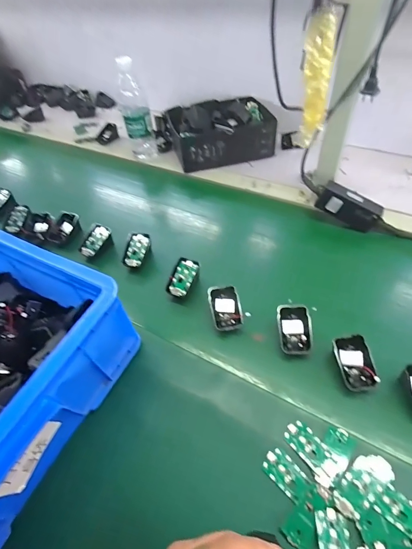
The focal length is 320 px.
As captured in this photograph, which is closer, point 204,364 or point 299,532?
point 299,532

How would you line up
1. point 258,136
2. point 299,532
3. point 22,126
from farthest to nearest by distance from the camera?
1. point 22,126
2. point 258,136
3. point 299,532

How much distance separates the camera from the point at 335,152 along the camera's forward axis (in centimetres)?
57.5

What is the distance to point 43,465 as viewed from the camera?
0.389 meters

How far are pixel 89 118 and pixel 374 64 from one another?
916 millimetres

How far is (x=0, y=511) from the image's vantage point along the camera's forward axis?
345 mm

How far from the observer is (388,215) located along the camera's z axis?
656mm

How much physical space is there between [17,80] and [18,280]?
1114 mm

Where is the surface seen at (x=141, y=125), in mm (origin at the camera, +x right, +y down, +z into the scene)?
(-157, -363, 781)

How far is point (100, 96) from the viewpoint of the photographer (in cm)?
110.1

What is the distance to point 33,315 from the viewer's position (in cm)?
48.1

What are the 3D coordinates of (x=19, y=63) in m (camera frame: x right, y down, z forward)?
(-0.716, -0.811, 1.228)

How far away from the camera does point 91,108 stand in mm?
1106

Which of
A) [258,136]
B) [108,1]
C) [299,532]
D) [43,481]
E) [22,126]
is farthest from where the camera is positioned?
[108,1]

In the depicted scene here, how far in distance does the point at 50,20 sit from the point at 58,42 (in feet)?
0.222

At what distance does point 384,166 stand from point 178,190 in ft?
1.638

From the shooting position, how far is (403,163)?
0.752 meters

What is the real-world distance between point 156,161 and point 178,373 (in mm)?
613

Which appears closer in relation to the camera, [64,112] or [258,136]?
[258,136]

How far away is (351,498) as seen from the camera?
345 millimetres

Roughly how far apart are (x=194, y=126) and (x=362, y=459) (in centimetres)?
75.6

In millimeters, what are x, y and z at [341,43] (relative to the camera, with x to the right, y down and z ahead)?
(200, -342, 473)

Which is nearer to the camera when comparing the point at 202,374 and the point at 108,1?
the point at 202,374
